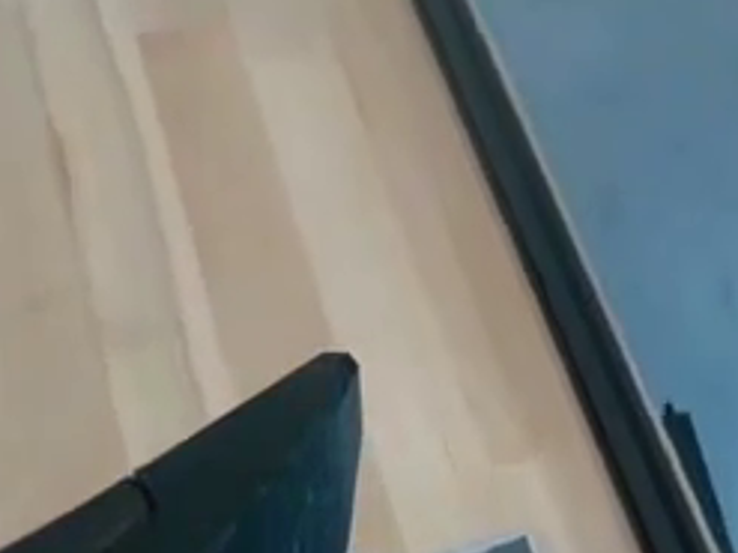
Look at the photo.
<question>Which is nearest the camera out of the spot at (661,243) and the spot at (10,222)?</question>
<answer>The spot at (10,222)</answer>
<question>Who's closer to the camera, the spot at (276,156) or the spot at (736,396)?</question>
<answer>The spot at (276,156)</answer>
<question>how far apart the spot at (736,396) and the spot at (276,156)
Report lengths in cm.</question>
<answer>126.5 centimetres</answer>
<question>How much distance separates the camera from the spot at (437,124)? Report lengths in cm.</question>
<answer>48.6 centimetres</answer>
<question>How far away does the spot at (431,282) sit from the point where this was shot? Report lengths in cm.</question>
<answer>44.6 centimetres</answer>
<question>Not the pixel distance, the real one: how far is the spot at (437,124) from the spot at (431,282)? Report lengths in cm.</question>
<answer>8.9 centimetres</answer>
